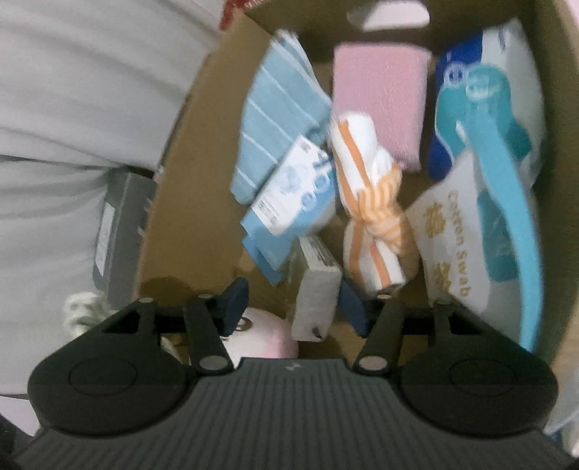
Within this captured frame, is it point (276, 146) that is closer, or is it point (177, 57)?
point (276, 146)

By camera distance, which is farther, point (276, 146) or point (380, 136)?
point (276, 146)

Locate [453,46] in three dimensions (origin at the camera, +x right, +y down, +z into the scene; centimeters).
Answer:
(13.7, -15.1, 16.0)

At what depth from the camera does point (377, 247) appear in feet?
0.55

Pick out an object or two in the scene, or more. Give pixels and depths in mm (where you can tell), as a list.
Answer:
- pink cloth (380, 101): 184 mm
- orange striped knotted cloth (373, 217): 167 mm
- blue striped towel (275, 119): 235 mm
- blue-white packet (293, 206)
- grey sponge pack (314, 293)
- cotton swab bag (456, 246)

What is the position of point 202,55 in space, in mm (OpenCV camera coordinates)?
(-480, -920, 1196)

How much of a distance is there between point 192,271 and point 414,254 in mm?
192

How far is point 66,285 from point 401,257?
1.47 meters

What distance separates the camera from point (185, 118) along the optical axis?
0.680 feet

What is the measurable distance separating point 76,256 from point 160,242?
1.25 meters

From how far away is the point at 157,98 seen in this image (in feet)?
3.54

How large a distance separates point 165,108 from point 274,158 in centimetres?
118.3

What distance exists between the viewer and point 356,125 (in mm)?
165

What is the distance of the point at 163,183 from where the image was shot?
0.20 meters

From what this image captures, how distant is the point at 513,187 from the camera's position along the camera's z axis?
0.264ft

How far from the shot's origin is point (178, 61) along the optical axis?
1103 mm

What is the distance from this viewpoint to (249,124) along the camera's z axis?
237mm

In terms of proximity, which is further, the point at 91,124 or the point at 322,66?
the point at 91,124
